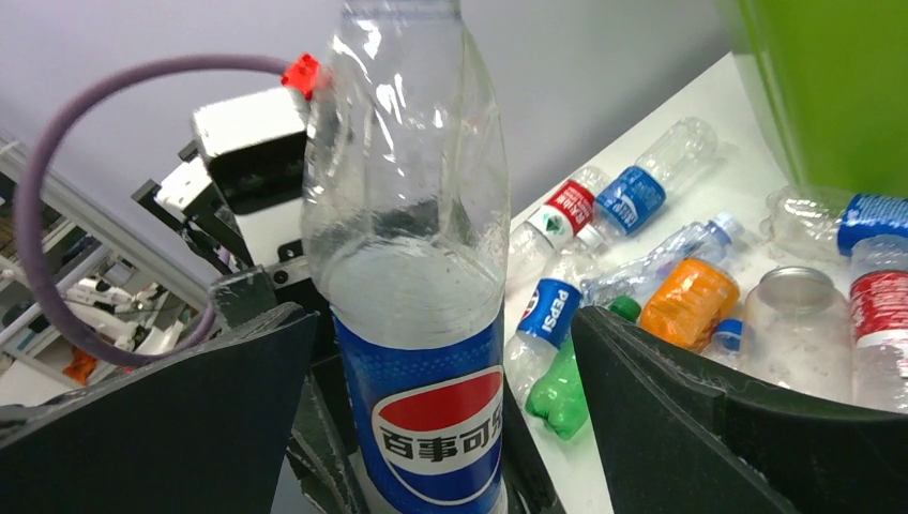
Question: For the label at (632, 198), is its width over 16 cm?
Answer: no

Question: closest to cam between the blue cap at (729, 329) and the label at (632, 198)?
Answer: the blue cap

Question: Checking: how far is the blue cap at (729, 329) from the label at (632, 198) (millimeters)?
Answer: about 218 mm

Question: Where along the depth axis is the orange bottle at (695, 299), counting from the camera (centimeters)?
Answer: about 43.3 cm

